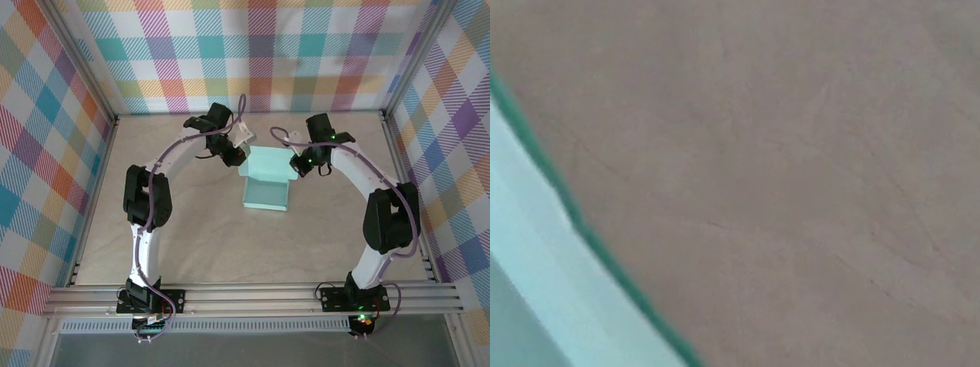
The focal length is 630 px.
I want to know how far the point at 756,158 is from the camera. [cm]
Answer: About 23.1 cm
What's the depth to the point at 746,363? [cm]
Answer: About 21.6 cm
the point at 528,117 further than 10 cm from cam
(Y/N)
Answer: Y
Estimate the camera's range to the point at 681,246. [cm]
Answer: About 22.0 cm
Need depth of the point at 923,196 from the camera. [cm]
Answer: About 23.7 cm
